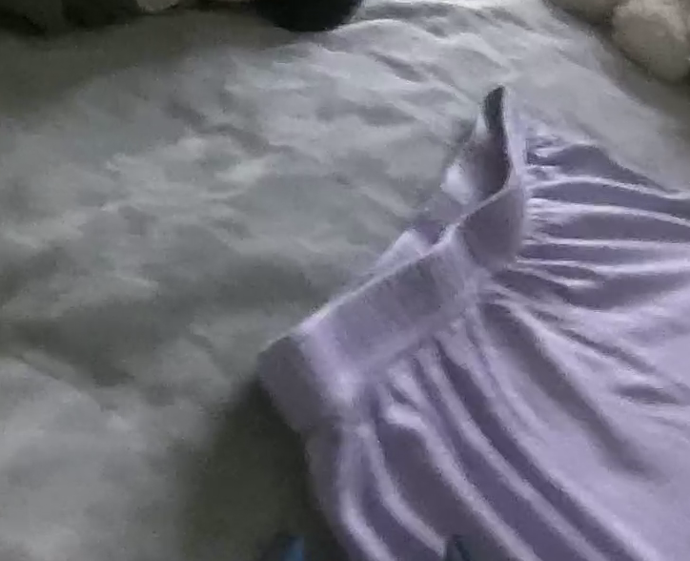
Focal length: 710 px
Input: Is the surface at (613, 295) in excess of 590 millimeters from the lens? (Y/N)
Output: N
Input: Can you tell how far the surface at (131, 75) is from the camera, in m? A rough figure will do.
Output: 0.27 meters
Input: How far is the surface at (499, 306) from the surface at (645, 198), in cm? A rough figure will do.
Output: 15 centimeters
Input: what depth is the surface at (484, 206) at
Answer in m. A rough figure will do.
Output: 0.26 meters
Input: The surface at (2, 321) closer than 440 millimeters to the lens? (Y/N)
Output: Y
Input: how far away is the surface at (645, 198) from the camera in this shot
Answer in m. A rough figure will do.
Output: 0.34 meters
